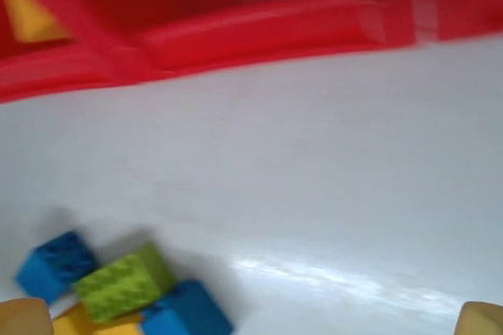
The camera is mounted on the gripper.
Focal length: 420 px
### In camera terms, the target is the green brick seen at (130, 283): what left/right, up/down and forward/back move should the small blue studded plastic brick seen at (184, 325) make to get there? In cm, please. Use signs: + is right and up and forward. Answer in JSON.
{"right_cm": -3.6, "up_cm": 1.6, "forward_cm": 2.5}

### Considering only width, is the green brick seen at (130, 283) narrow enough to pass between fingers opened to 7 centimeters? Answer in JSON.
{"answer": true}

